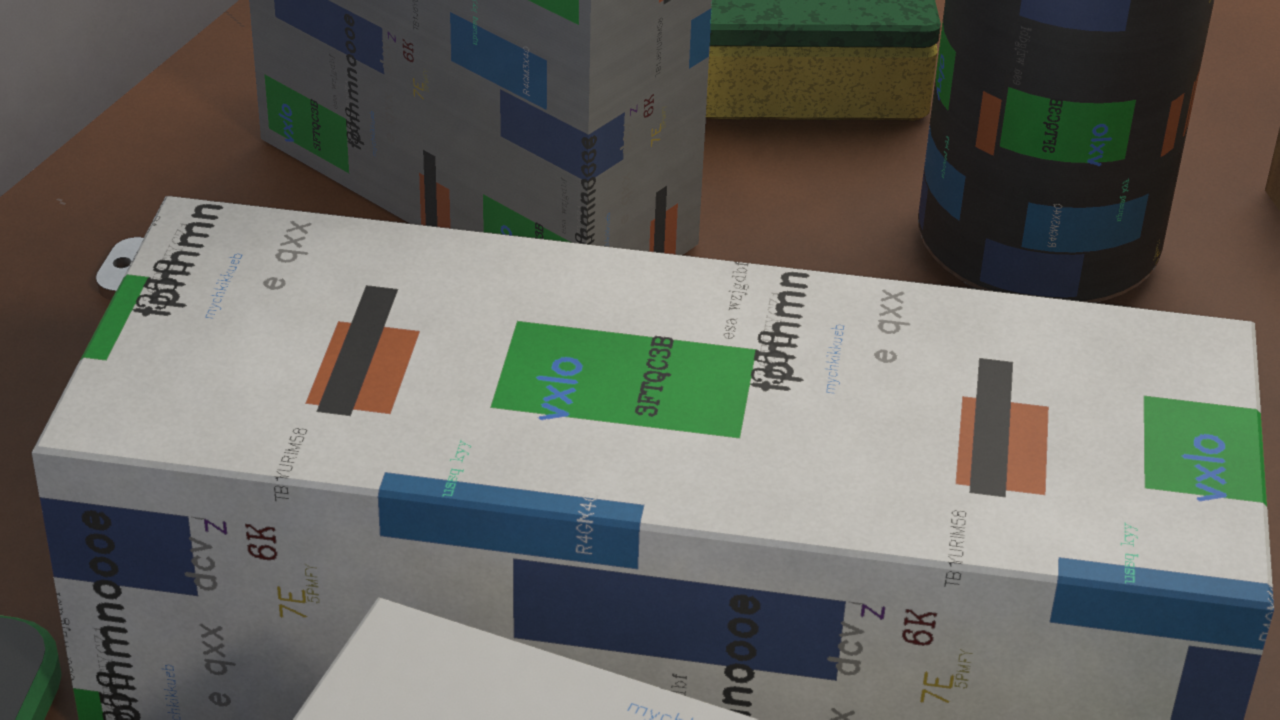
Question: distance camera the spot at pixel x=978, y=287
(in cm) Roughly is fine.
Answer: roughly 51cm

Question: Tell me the distance from the viewpoint to the box seen at x=649, y=478. (in cm) Roughly is fine.
Answer: roughly 38cm

Question: Does the gap between the lens and the spot at pixel x=1249, y=419 exceed 20cm? Return a boolean.
Answer: true

Question: what's the real distance the box seen at x=649, y=478 to the spot at pixel x=290, y=447
(in cm) Roughly is fine.
Answer: roughly 6cm

Question: How far into the scene is the spot at pixel x=290, y=447, counting from the camera, in cm? Roughly is fine.
Answer: roughly 38cm

Question: checking depth order, the spot at pixel x=337, y=577 or the spot at pixel x=1045, y=1 nearer the camera?
Answer: the spot at pixel x=337, y=577

